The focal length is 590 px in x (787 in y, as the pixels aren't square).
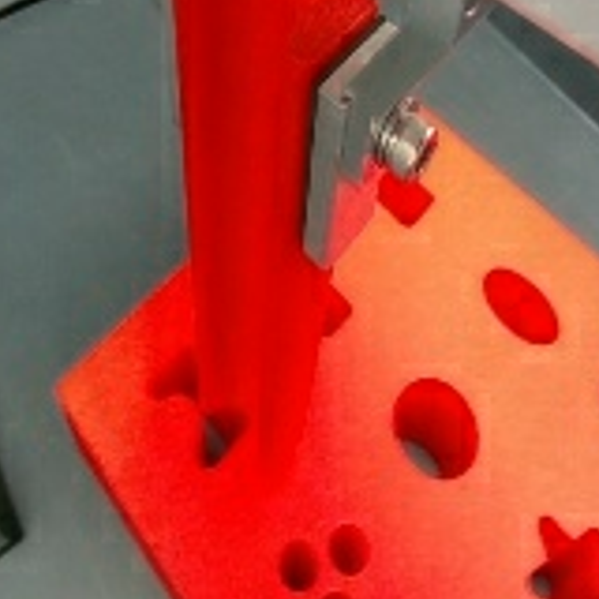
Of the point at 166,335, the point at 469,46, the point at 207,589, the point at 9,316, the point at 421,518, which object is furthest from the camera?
the point at 469,46

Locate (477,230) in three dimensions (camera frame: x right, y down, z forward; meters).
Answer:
(0.090, -0.027, 0.307)

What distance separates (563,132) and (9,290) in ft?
1.212

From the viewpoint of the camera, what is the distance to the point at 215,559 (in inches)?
8.85

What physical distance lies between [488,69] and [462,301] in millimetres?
207

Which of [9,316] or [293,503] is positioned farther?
[9,316]

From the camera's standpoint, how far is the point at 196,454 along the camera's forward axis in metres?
0.244

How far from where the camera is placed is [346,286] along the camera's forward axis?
28.4 centimetres

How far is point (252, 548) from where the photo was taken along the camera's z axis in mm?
228

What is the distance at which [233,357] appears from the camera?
20.9 centimetres

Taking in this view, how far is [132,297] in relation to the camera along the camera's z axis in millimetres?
327

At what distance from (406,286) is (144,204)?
0.549ft

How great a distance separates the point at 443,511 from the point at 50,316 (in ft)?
0.714

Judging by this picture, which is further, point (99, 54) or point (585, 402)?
point (99, 54)

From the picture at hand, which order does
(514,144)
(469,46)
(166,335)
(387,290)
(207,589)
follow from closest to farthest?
(207,589)
(166,335)
(387,290)
(514,144)
(469,46)

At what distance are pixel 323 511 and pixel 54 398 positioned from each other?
0.499 ft

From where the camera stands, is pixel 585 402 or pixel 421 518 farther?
pixel 585 402

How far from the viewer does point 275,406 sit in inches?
8.44

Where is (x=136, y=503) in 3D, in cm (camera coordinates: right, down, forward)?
(-6.5, 6.1, 23.0)

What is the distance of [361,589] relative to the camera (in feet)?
0.745

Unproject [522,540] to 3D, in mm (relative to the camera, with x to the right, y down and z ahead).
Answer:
(87, 71, 242)

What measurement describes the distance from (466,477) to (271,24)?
17.5 centimetres

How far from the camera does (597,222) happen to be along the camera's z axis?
0.384 m
